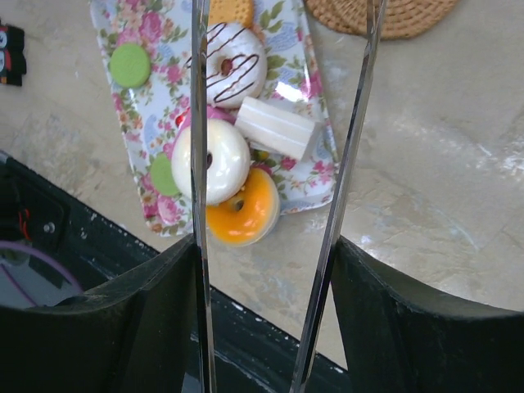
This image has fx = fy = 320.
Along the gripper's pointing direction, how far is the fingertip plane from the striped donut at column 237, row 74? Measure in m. About 0.164 m along the axis.
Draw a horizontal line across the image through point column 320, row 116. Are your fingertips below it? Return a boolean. True.
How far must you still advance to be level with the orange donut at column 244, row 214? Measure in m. 0.079 m.
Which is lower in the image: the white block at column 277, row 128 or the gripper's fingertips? In the image, the gripper's fingertips appear lower than the white block at column 277, row 128.
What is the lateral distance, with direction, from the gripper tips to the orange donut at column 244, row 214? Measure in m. Close to 0.018 m left.
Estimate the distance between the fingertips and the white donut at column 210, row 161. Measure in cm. Distance is 12.3 cm.
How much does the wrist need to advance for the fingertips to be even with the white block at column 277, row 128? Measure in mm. Roughly 129 mm.
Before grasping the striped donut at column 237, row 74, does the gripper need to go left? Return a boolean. True
